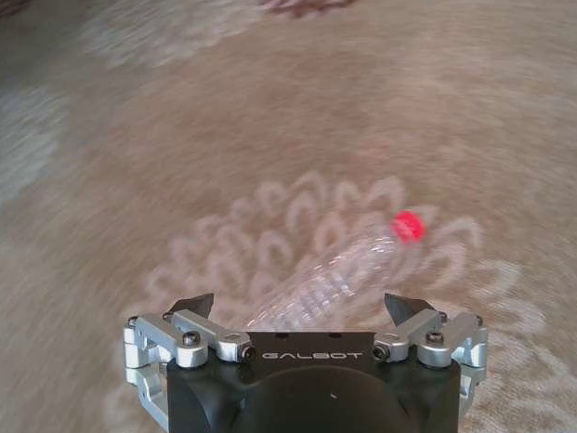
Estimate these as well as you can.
- How much farther from the camera is point (178, 290) than point (416, 281)?
- Point (178, 290) is farther by 0.055 m.
- In this picture, how far from the camera is point (127, 400)?
- 0.361 m.
- Looking at this photo, what's the depth of point (529, 326)?
- It's roughly 0.318 m from the lens.
- What's the distance to point (169, 295) from the camera position?
- The depth is 0.413 m.
